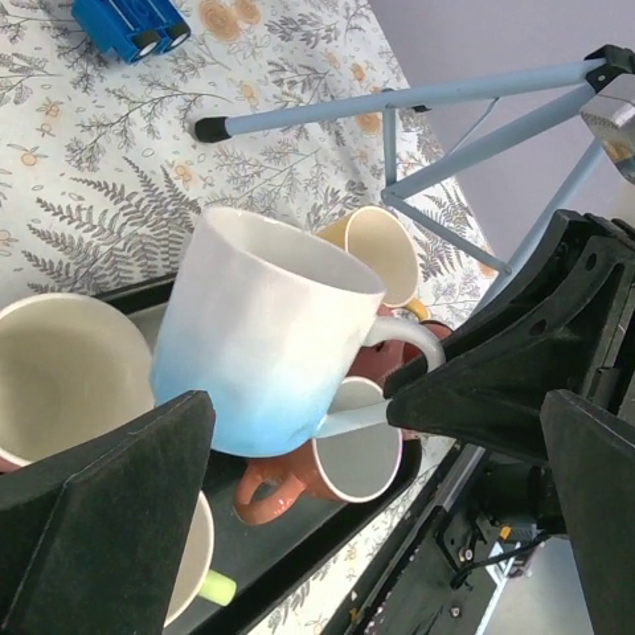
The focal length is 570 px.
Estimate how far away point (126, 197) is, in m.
0.405
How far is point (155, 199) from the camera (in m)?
0.421
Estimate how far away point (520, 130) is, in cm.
46.3
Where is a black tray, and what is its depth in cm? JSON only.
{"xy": [271, 554], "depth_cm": 42.5}
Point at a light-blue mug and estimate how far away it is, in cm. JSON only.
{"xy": [271, 316], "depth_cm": 20.9}
